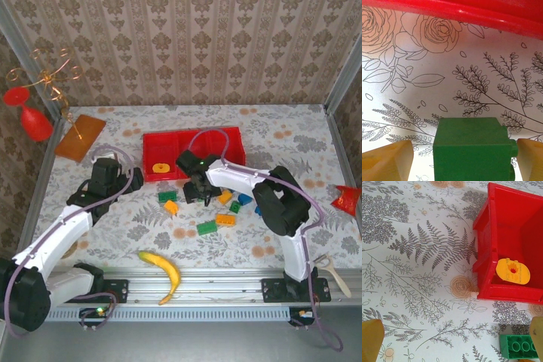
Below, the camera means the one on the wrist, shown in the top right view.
1. Which one's further back, pixel x=465, y=73 or the red tray at x=465, y=11?
Pixel x=465, y=73.
2. Quick one: depth of pixel x=484, y=174? No need to be exact.
75 millimeters.
3. What's the length of the vector from the red tray at x=465, y=11 to pixel x=458, y=75? No need to be exact.
44 millimeters.
4. What's the 3D distance pixel x=450, y=71 to pixel x=540, y=57? No need to be exact.
58 millimeters.
5. From the camera, how far is pixel x=528, y=98? No need to be exact.
95 millimeters.
6. Could you work out the distance between pixel x=528, y=98 and pixel x=465, y=73? No need to be exact.
46 millimeters.
7. From where this photo was taken, how far away is pixel x=540, y=57? No need to be exact.
89 millimeters.
